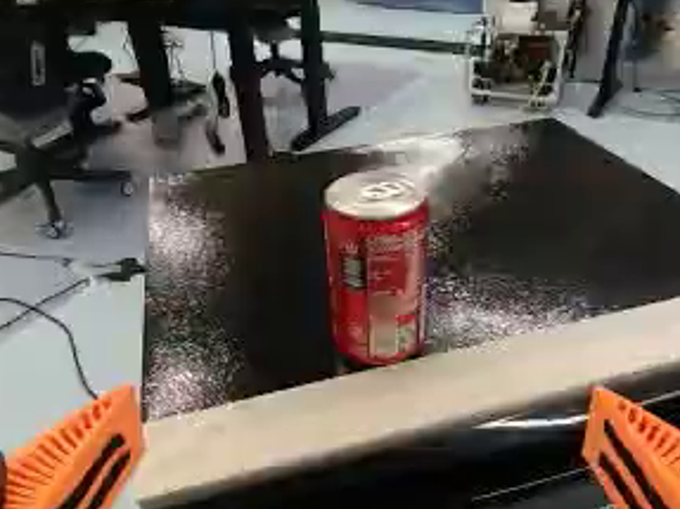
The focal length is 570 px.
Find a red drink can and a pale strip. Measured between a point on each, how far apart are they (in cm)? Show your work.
Red drink can: at (377, 268), depth ≈ 30.0 cm
Pale strip: at (494, 391), depth ≈ 32.2 cm
Difference in the image plane ≈ 9.6 cm
Depth difference = 32.2 − 30.0 = 2.2 cm
Distance = √(difference in the image plane² + depth difference²) = √(9.6² + 2.2²) = 9.8 cm
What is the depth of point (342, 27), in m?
4.757
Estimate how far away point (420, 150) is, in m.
0.607
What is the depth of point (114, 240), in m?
2.005
